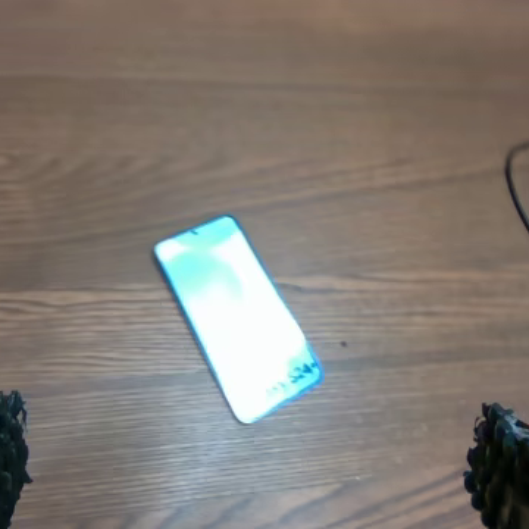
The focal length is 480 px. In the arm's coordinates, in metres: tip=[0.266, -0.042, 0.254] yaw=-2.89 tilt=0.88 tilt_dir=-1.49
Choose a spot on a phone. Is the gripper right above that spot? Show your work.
Phone: pixel (259, 354)
Going straight down, the gripper lands at: (177, 459)
Gap right in the picture ≈ 0.057 m
Gap up in the picture ≈ 0.075 m
Picture right, in the arm's axes = (cos(yaw), sin(yaw)) = (cos(-2.89), sin(-2.89)) = (-0.969, -0.249)
Picture up, in the arm's axes = (-sin(yaw), cos(yaw)) = (0.249, -0.969)
Move = gap right × picture right + gap up × picture up = 0.057 × (-0.969, -0.249) + 0.075 × (0.249, -0.969) = (-0.037, -0.087) m
Goal = tip + move = (0.266, -0.042) + (-0.037, -0.087) = (0.229, -0.129) m
Length of the move = √((-0.037)² + (-0.087)²) = 0.095 m
Lined up (within 0.02 m)? 0.095 ≥ 0.02, so no
